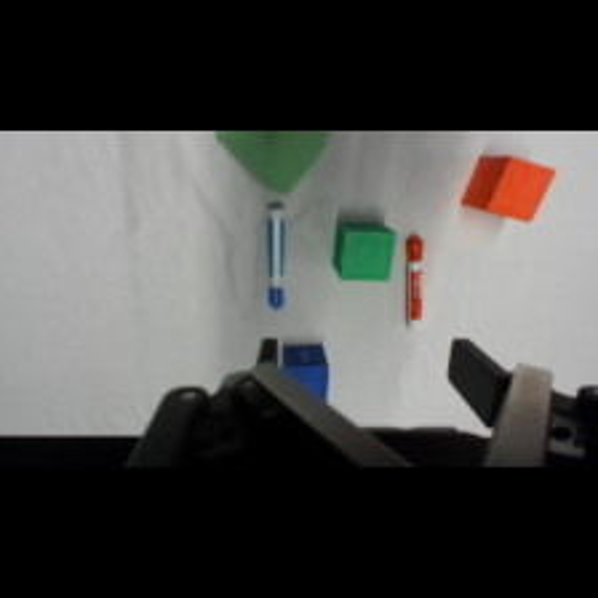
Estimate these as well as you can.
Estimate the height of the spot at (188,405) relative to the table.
It's 30.5 cm up.
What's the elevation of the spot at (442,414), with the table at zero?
It's 0.0 cm up.
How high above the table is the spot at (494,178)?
It's 4.3 cm up.
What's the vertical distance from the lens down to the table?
The camera is at 38.5 cm.
